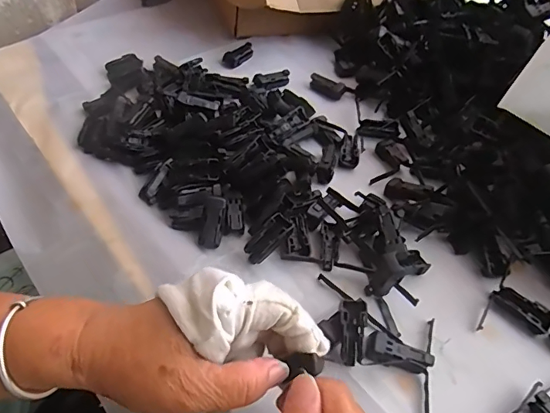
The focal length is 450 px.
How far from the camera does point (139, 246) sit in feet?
1.289

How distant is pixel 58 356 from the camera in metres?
0.233

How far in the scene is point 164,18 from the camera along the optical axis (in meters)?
0.647

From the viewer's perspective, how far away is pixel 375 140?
52.3cm

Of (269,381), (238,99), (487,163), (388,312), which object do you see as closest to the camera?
(269,381)

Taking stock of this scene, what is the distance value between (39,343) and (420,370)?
270 millimetres

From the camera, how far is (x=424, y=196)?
447mm

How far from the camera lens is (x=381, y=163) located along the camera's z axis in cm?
51.3

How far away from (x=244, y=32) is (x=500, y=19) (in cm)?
33.3

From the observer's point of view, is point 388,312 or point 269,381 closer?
point 269,381

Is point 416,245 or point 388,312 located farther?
point 416,245

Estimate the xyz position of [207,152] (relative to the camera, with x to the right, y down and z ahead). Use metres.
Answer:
(-0.067, -0.053, 0.438)

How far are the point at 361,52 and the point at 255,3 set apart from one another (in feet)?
0.524

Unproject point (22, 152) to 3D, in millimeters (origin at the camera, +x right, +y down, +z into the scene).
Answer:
(-268, -57, 459)

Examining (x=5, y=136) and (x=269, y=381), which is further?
(x=5, y=136)

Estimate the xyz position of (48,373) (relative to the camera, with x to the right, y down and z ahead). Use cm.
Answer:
(-12.1, 8.9, 23.3)

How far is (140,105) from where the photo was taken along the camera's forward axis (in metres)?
0.469

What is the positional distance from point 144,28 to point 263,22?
16.9 centimetres

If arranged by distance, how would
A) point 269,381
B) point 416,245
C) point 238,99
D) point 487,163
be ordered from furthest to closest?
point 238,99 > point 487,163 > point 416,245 > point 269,381

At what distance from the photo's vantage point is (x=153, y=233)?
40.5 centimetres

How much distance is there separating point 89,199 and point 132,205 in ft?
0.141

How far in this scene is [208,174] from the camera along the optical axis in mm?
423

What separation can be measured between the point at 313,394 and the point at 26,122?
0.427 metres
